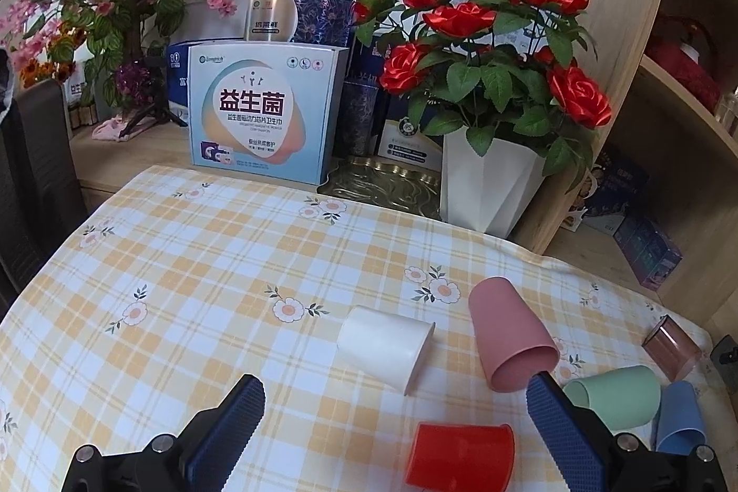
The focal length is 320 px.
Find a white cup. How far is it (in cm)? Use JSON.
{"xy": [385, 344], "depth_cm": 24.0}
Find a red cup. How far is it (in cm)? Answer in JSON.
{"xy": [467, 462], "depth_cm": 18.5}
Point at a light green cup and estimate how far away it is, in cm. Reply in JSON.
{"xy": [624, 398], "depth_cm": 24.1}
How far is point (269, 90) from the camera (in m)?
0.414
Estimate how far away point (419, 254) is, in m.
0.411
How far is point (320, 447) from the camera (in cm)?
22.1
